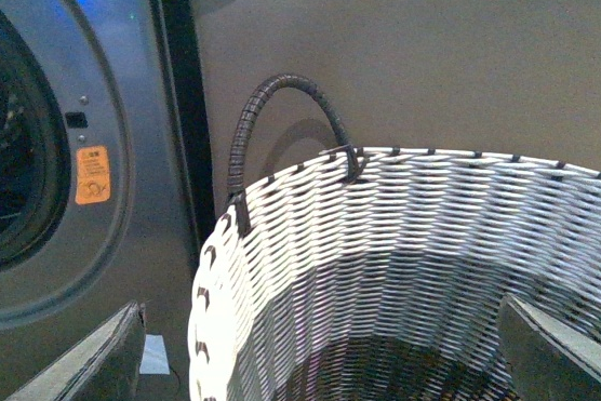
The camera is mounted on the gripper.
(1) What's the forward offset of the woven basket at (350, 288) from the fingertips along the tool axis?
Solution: Looks like 27.3 cm.
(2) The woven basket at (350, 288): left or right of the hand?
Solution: Easy: right.
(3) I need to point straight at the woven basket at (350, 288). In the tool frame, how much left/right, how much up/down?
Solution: Shift 7.0 cm right and 22.4 cm down.
